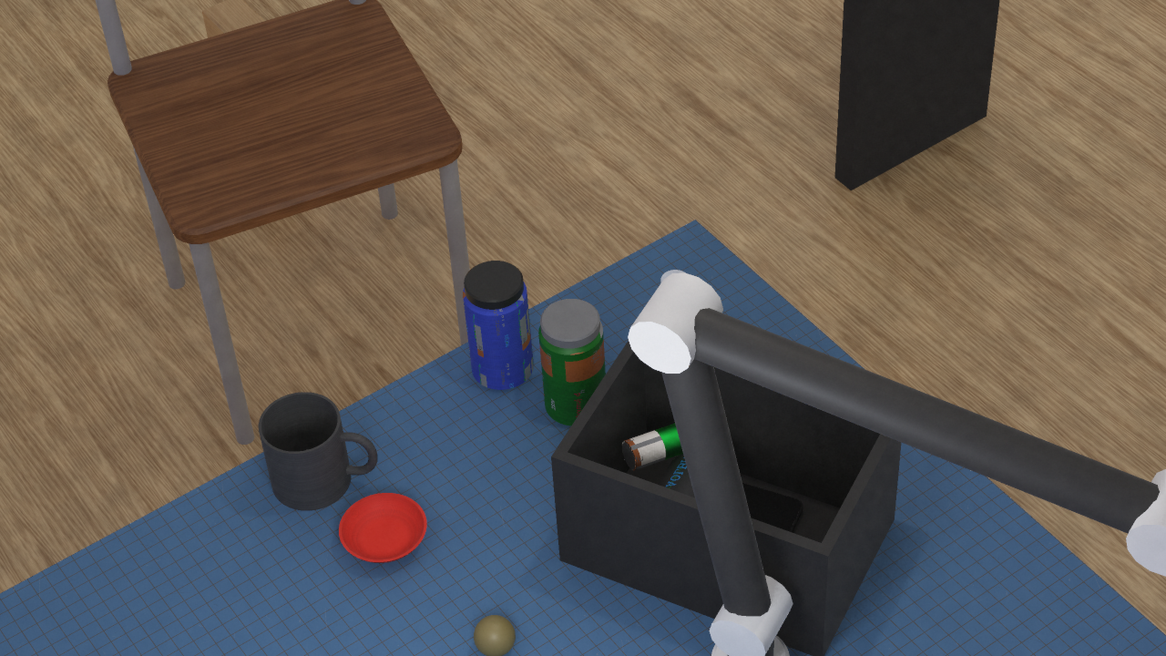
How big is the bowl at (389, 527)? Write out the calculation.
Actual span ~ 9.3 cm
Endpoints: (339, 527), (425, 527)
Apparent span = 425 - 339 = 86 px
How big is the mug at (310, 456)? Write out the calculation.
Actual span ~ 12.5 cm
Endpoints: (265, 409), (344, 492)
Apparent span = sqrt((344 - 265)**2 + (492 - 409)**2) = 115 px
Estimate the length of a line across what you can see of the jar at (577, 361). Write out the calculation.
Actual span ~ 7.0 cm
Endpoints: (541, 364), (604, 359)
Apparent span = sqrt((604 - 541)**2 + (364 - 359)**2) = 63 px
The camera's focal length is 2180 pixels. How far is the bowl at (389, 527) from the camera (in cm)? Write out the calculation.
Distance = focal length * actual span / apparent span = 2180 * 9.3 / 86 = 235.7 cm
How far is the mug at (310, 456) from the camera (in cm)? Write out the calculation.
Distance = focal length * actual span / apparent span = 2180 * 12.5 / 115 = 237.0 cm
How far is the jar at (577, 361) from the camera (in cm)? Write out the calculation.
Distance = focal length * actual span / apparent span = 2180 * 7.0 / 63 = 242.2 cm
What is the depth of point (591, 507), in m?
2.220
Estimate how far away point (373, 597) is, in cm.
229.2
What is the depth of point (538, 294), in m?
3.587
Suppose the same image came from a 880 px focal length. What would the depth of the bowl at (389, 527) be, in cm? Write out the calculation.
Distance = focal length * actual span / apparent span = 880 * 9.3 / 86 = 95.2 cm
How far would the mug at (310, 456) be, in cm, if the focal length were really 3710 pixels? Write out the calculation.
Distance = focal length * actual span / apparent span = 3710 * 12.5 / 115 = 403.3 cm
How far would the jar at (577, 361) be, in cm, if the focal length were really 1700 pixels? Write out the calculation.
Distance = focal length * actual span / apparent span = 1700 * 7.0 / 63 = 188.9 cm
